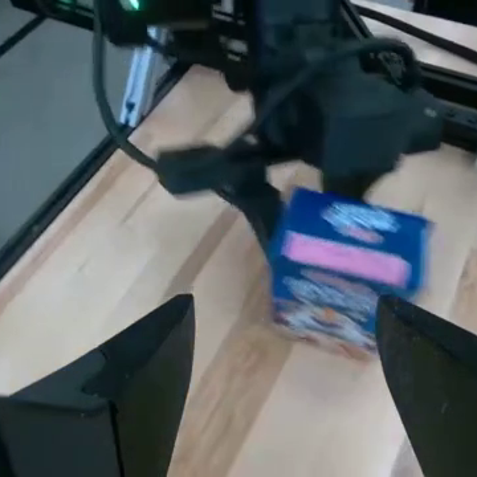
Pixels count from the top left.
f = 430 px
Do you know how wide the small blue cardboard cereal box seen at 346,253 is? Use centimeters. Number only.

7.4

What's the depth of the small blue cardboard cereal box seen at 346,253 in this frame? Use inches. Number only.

8.5

